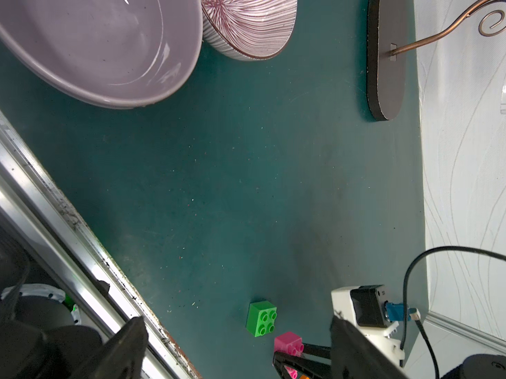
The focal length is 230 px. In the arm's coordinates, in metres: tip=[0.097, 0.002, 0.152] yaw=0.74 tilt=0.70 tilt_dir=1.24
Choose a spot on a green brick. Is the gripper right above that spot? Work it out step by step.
Green brick: pixel (262, 311)
Going straight down, the gripper lands at: (144, 238)
Offset right in the image ≈ 0.132 m
Offset up in the image ≈ -0.111 m
Image right, in the arm's axes = (cos(yaw), sin(yaw)) = (cos(0.74), sin(0.74)) = (0.738, 0.674)
Image up, in the arm's axes = (-sin(yaw), cos(yaw)) = (-0.674, 0.738)
Move = offset right × image right + offset up × image up = 0.132 × (0.738, 0.674) + (-0.111) × (-0.674, 0.738) = (0.172, 0.007) m
Goal = tip + move = (0.097, 0.002) + (0.172, 0.007) = (0.269, 0.009) m
Distance to move = √(0.172² + 0.007²) = 0.172 m
Lined up (within 0.02 m)? 0.172 ≥ 0.02, so no
